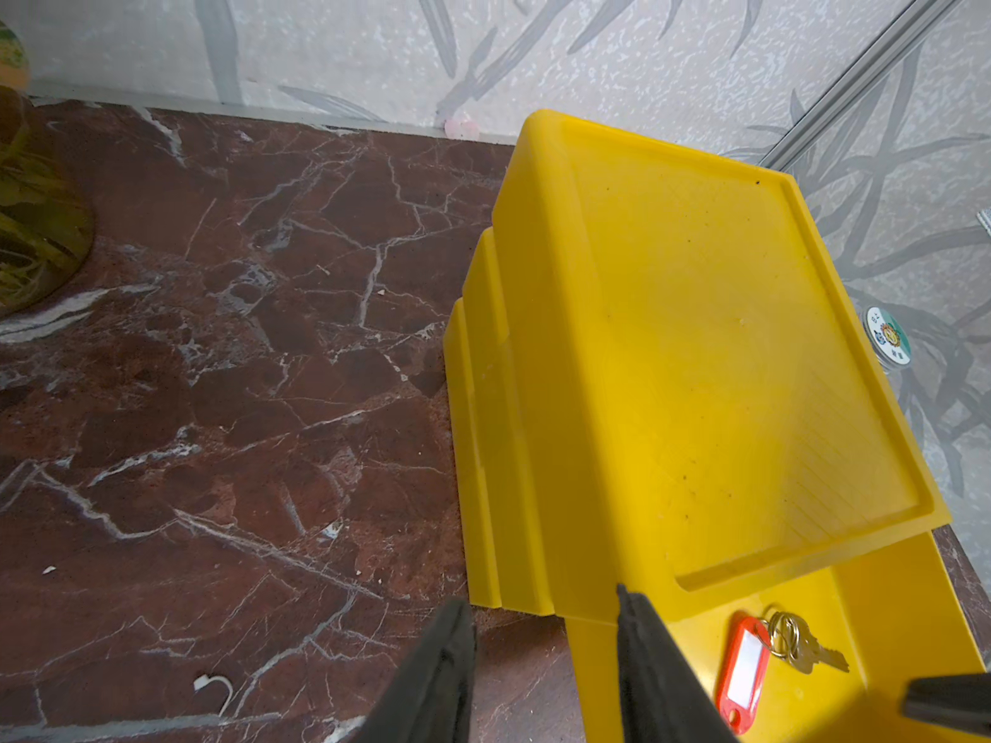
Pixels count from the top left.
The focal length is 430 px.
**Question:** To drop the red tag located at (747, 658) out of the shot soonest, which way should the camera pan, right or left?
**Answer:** Left.

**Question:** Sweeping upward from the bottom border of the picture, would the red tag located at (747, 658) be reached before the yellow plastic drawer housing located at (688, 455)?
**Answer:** Yes.

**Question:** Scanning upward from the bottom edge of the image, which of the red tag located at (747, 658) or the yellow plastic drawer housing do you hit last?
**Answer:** The yellow plastic drawer housing.

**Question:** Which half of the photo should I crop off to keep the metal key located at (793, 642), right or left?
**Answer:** Left.

